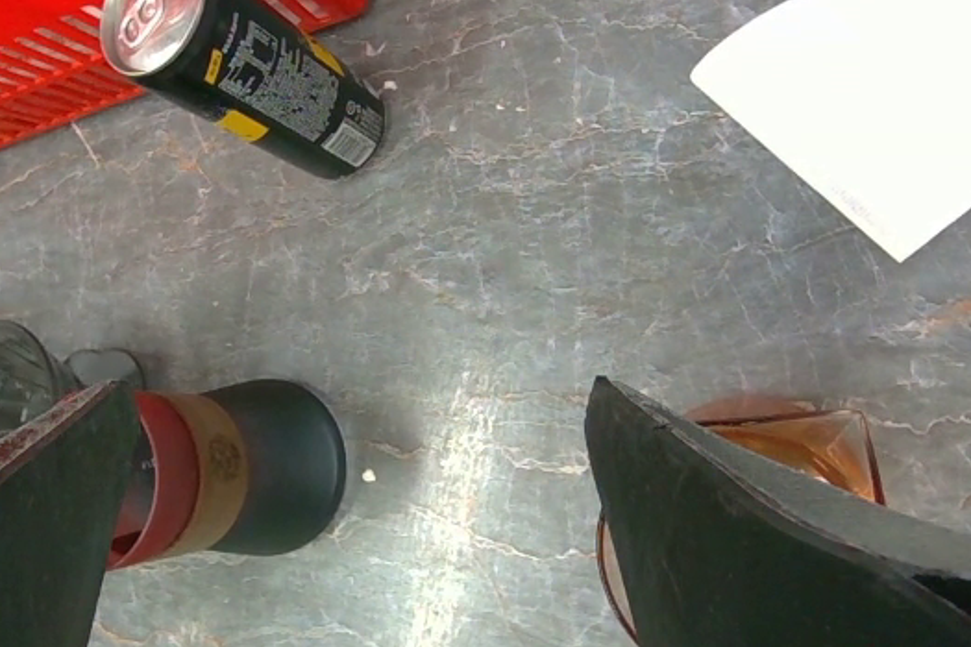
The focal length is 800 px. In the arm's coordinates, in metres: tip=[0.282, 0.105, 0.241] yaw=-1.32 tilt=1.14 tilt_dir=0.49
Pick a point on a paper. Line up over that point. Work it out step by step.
Paper: at (923, 71)
Spot straight below the gripper: (604, 432)
Offset right in the picture ≈ 0.134 m
Offset up in the picture ≈ 0.136 m
Picture right, in the arm's axes = (cos(yaw), sin(yaw)) = (cos(-1.32), sin(-1.32)) = (0.248, -0.969)
Picture up, in the arm's axes = (-sin(yaw), cos(yaw)) = (0.969, 0.248)
Move = offset right * picture right + offset up * picture up = 0.134 * (0.248, -0.969) + 0.136 * (0.969, 0.248) = (0.165, -0.096) m
Target = tip + move = (0.282, 0.105) + (0.165, -0.096) = (0.447, 0.009) m
Distance to move = sqrt(0.165^2 + (-0.096)^2) = 0.191 m
Lined up to begin with (within 0.02 m)? 0.191 >= 0.02, so no
